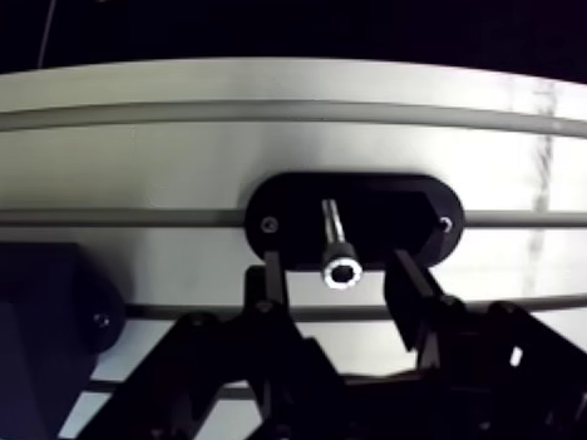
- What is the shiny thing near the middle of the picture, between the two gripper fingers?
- It is a metal bolt with a round socket head.
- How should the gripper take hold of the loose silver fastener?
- Close both fingers gently around its head.
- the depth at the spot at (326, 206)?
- 208 millimetres
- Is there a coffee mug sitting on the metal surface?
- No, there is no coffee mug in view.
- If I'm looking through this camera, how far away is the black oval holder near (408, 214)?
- 216 millimetres
